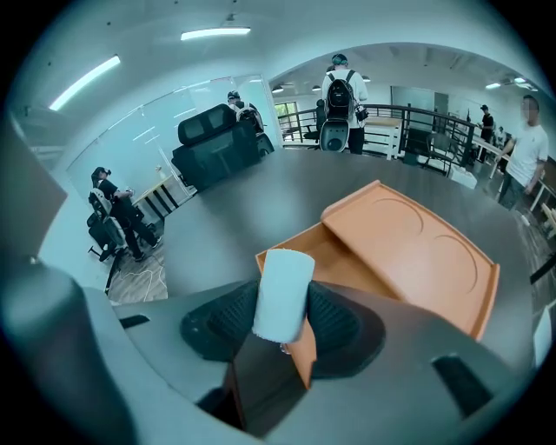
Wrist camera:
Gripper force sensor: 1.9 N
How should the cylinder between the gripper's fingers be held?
Gently, without squeezing too hard
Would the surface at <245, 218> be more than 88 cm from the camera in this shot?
no
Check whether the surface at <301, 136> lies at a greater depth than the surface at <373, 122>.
yes
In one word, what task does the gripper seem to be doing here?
Packing
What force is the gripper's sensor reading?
The gripper's force sensor is reading 1.9 N.
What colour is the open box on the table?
Orange
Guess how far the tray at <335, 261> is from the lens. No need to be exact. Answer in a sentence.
The tray at <335, 261> sits about 20 cm away.
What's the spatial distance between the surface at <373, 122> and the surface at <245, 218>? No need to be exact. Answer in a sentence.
My estimate is 203 cm.
